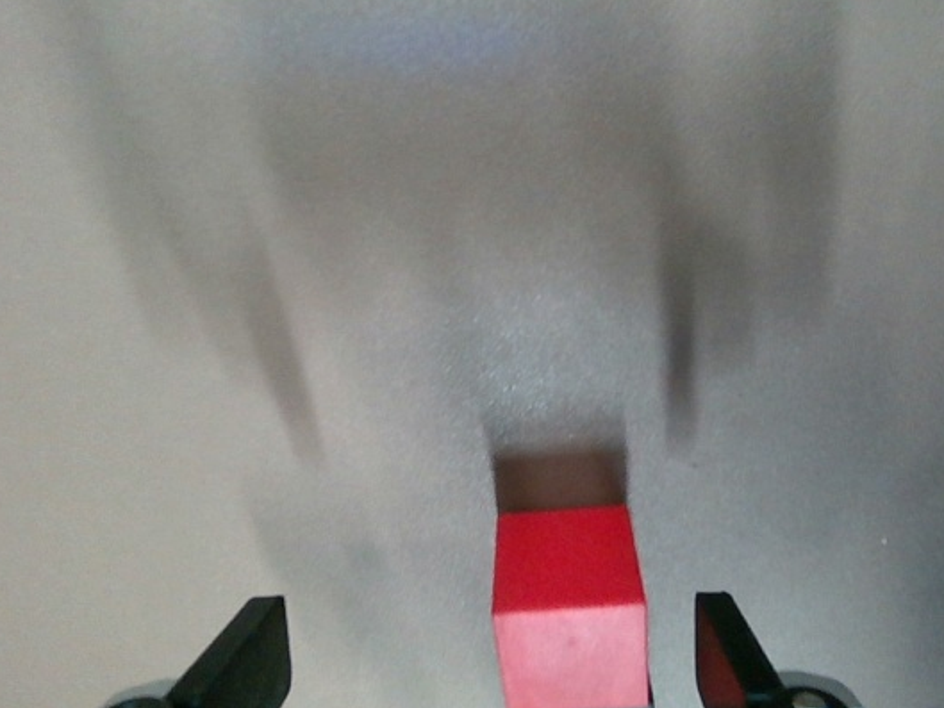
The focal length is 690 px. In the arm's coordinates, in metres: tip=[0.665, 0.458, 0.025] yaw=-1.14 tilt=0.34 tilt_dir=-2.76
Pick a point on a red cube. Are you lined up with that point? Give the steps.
Red cube: pixel (570, 609)
Spot straight below the gripper: (492, 605)
Error right in the image ≈ 0.018 m
Error up in the image ≈ 0.008 m
Image right, in the arm's axes = (cos(yaw), sin(yaw)) = (cos(-1.14), sin(-1.14)) = (0.418, -0.909)
Image up, in the arm's axes = (-sin(yaw), cos(yaw)) = (0.909, 0.418)
Move = error right × image right + error up × image up = 0.018 × (0.418, -0.909) + 0.008 × (0.909, 0.418) = (0.015, -0.013) m
New position = tip + move = (0.665, 0.458) + (0.015, -0.013) = (0.680, 0.445) m
Length of the move = √(0.015² + (-0.013)²) = 0.01985 m
Lined up (within 0.02 m)? 0.01985 < 0.02, so yes
